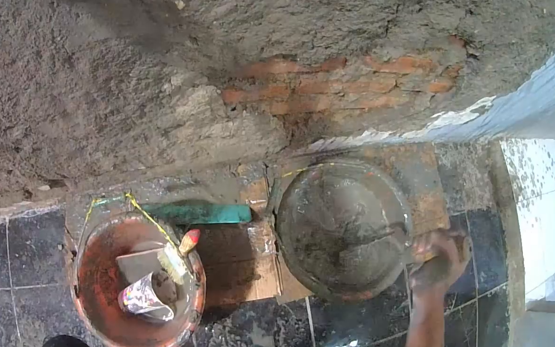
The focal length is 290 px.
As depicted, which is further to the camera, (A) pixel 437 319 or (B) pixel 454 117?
(B) pixel 454 117

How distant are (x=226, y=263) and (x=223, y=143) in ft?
0.96

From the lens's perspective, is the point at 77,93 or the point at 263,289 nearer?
the point at 77,93

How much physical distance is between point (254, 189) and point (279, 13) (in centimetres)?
49.7

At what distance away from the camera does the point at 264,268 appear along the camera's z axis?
695 millimetres

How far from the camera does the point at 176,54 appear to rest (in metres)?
0.33

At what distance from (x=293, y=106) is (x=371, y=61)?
0.19 metres

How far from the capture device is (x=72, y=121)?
38.0cm

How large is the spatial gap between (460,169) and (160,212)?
0.96 m

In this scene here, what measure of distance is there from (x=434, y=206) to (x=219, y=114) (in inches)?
27.38

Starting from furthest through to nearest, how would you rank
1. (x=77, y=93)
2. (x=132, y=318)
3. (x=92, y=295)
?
(x=132, y=318) → (x=92, y=295) → (x=77, y=93)

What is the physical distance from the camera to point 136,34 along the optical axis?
0.27 meters

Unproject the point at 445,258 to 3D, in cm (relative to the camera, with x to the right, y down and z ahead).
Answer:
(24.6, 11.3, 35.7)

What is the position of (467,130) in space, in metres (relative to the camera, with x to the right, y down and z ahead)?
(0.621, -0.160, 0.801)

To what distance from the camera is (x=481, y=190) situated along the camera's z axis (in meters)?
0.87

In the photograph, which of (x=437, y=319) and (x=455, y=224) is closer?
(x=437, y=319)

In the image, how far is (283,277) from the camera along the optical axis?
694 mm

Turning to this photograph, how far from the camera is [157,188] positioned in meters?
0.72

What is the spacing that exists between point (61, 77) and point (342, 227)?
59.5cm

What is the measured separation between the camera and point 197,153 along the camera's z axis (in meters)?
0.65

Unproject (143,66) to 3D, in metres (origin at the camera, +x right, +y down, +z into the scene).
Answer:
(-0.167, -0.143, 0.331)

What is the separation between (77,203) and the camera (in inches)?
26.83

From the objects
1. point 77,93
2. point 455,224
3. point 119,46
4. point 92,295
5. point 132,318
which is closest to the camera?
point 119,46
